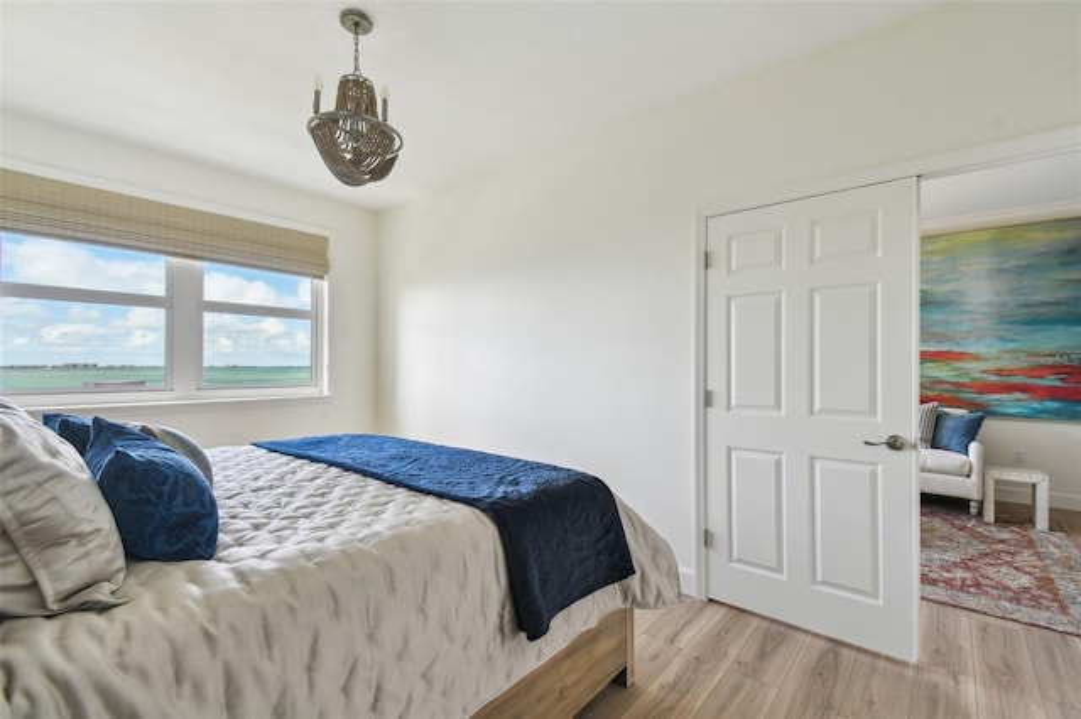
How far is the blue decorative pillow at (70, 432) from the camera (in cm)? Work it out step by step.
Opposite edges: (42, 414), (86, 450)
Real size ≈ 16.5 cm
Apparent size = √((86 − 42)² + (450 − 414)²) = 57 px
Focal length ≈ 470 px
Depth = focal length × real size / apparent size = 470 × 16.5 / 57 = 136.1 cm
